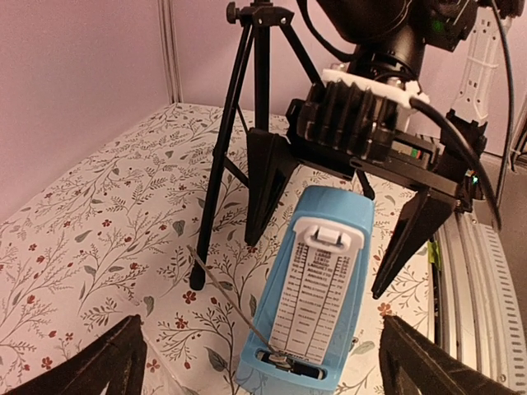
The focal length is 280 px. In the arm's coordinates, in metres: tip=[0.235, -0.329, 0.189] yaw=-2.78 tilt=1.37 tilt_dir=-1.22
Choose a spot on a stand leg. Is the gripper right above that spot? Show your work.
Stand leg: at (245, 41)
Where the gripper would land: below the image
Offset right in the image ≈ -0.016 m
Offset up in the image ≈ 0.262 m
Image right, in the arm's axes = (cos(yaw), sin(yaw)) = (cos(-2.78), sin(-2.78)) = (-0.935, -0.354)
Image up, in the arm's axes = (-sin(yaw), cos(yaw)) = (0.354, -0.935)
Move = offset right × image right + offset up × image up = -0.016 × (-0.935, -0.354) + 0.262 × (0.354, -0.935) = (0.108, -0.239) m
New position = tip + move = (0.235, -0.329) + (0.108, -0.239) = (0.343, -0.568) m
Length of the move = √(0.108² + (-0.239)²) = 0.262 m
Lined up (within 0.02 m)? 0.262 ≥ 0.02, so no
